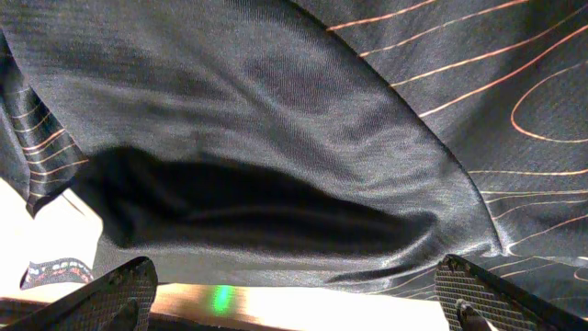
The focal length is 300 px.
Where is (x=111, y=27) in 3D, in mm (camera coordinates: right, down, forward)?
(-57, -43, 91)

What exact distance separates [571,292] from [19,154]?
0.31 m

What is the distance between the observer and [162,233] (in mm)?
118

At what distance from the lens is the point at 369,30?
0.277 feet

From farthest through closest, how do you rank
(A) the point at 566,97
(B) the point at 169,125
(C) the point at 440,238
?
(C) the point at 440,238 → (B) the point at 169,125 → (A) the point at 566,97

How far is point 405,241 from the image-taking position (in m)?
0.13

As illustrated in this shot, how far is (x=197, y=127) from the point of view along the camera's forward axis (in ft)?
0.37

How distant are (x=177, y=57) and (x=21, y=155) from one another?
0.10 metres

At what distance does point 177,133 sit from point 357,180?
0.07m

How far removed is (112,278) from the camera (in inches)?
2.94

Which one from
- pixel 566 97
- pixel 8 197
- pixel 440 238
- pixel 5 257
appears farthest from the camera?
pixel 5 257

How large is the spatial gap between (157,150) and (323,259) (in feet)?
0.28

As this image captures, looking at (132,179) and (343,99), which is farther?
(132,179)

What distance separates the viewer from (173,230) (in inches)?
4.72

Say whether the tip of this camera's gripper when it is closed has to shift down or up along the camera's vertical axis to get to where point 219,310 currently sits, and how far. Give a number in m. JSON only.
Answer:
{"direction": "down", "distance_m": 0.092}

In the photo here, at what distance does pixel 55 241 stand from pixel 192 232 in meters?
0.05

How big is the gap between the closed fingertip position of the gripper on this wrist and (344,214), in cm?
4.4

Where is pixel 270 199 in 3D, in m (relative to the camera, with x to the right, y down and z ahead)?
(-0.011, 0.014, 0.127)

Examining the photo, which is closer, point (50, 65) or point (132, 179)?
point (50, 65)

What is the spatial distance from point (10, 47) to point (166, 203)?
7.2 centimetres

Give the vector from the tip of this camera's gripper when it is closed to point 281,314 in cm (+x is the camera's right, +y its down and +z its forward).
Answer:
(-1.2, 9.4, 16.0)

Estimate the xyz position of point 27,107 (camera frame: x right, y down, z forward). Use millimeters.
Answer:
(-103, -23, 113)

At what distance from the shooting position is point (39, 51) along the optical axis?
0.312 ft

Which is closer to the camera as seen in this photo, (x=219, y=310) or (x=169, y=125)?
(x=169, y=125)

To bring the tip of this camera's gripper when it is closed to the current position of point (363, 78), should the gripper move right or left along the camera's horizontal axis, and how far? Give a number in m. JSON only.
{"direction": "right", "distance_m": 0.022}

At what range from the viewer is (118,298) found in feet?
0.25

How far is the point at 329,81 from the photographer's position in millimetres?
94
